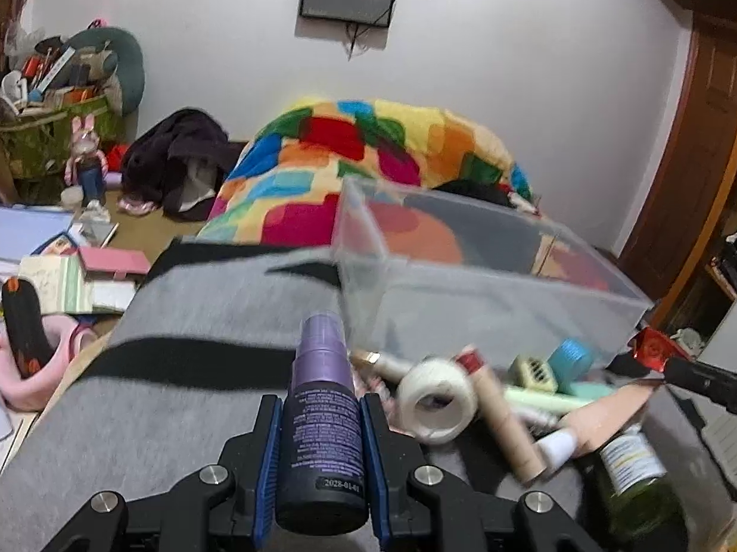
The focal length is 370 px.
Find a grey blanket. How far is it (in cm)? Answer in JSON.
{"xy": [180, 406], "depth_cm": 17.5}
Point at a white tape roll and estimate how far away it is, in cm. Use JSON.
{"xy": [436, 400], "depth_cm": 17.1}
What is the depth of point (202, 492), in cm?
6.8
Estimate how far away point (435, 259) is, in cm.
35.7
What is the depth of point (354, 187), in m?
0.274
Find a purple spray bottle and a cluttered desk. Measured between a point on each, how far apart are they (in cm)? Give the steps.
Purple spray bottle: at (321, 436), depth ~ 9.2 cm
Cluttered desk: at (25, 263), depth ~ 50.5 cm
Gap across the image ~ 56.2 cm
Depth gap = 50.5 - 9.2 = 41.3 cm
Total distance = sqrt(gap across the image**2 + depth gap**2) = sqrt(56.2**2 + 41.3**2) = 69.7 cm
